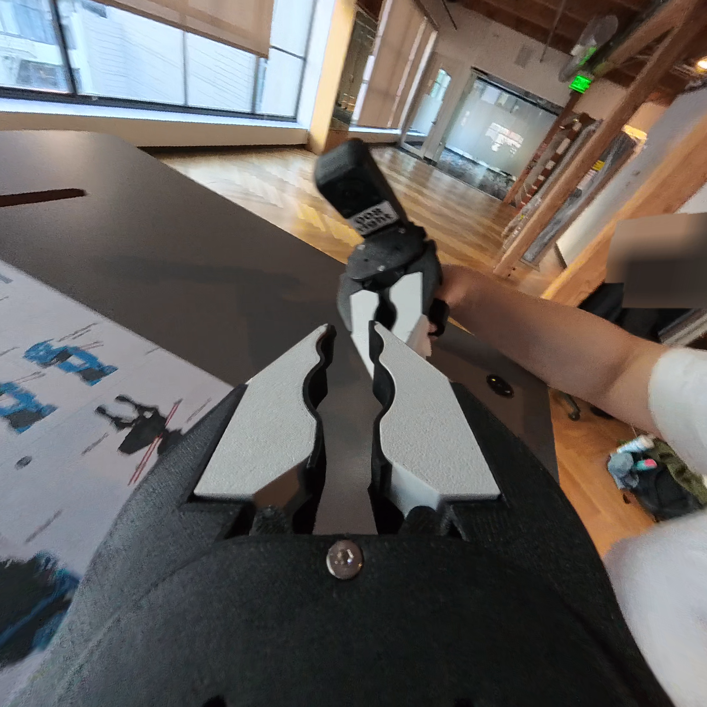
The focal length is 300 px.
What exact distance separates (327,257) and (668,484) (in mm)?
2801

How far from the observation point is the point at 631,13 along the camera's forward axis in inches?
167.26

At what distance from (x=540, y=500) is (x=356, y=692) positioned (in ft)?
0.156

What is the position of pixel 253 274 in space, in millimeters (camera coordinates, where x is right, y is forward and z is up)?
(-114, 338, 90)

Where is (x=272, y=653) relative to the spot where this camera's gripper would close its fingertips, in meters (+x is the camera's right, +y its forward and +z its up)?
(-0.011, -0.112, -0.056)

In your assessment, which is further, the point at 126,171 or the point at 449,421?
the point at 126,171

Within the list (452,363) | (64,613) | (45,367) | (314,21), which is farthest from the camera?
(314,21)

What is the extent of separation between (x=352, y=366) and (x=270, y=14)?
17.885 ft

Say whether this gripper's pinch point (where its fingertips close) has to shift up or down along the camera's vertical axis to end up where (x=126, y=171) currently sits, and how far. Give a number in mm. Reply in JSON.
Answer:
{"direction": "up", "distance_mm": 233}

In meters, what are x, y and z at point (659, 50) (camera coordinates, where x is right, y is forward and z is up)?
(2.788, 2.704, 2.761)

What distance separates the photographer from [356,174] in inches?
8.20

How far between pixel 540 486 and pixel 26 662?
196 mm

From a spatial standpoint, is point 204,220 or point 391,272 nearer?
point 391,272

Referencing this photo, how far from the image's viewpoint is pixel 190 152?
356.8 cm

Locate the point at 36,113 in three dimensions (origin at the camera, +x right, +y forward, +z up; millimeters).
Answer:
(-2453, 2296, 1854)

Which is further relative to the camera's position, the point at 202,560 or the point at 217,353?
the point at 217,353

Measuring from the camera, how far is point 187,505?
0.062 m

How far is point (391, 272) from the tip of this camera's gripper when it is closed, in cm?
11.5

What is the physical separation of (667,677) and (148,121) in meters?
4.444

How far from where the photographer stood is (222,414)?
3.33 inches

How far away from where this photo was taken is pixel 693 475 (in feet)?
6.198

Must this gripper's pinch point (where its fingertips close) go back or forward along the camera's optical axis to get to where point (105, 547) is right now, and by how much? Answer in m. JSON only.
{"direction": "back", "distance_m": 0.096}

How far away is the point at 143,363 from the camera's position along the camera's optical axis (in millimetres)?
218

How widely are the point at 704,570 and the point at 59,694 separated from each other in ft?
1.099

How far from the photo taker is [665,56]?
105.34 inches

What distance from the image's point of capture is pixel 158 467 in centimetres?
7.0

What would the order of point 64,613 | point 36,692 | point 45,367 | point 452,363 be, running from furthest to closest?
point 452,363, point 45,367, point 64,613, point 36,692
